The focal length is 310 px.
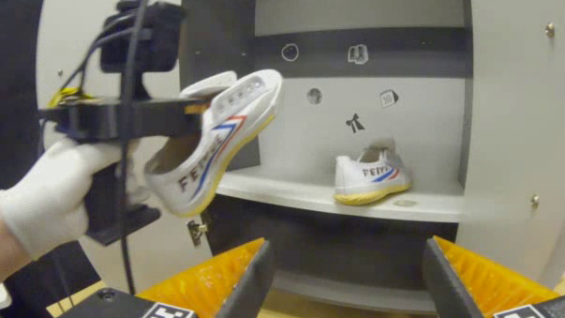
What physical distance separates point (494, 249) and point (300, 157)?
0.556 metres

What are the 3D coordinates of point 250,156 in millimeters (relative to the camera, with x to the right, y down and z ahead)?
(-80, -7, 744)

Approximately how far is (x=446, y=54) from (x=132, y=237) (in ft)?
2.260

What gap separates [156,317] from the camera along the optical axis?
0.079 metres

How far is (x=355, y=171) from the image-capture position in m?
0.431

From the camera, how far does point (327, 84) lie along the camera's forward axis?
639 mm

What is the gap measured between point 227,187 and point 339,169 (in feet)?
0.668

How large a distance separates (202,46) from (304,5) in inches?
10.23

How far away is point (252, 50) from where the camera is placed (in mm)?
683

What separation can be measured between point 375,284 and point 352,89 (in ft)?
1.488

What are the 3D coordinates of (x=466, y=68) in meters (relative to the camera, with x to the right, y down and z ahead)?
(0.359, -0.200, 0.488)

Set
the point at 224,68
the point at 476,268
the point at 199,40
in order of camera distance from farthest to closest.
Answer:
the point at 224,68, the point at 199,40, the point at 476,268

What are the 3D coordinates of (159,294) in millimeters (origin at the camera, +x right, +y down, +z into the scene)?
(-53, 62, 103)

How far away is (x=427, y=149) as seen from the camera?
0.586 m

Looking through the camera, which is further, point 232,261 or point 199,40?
point 199,40

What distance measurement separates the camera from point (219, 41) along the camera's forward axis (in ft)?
1.884

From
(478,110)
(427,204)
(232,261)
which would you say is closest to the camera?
(232,261)

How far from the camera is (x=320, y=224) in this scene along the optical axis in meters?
0.715

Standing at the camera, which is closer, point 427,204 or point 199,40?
point 427,204

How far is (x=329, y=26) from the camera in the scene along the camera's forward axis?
1.943 ft

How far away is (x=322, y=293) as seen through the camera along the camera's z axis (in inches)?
19.40

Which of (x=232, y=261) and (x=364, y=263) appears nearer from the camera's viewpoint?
(x=232, y=261)

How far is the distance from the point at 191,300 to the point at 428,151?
0.601 metres
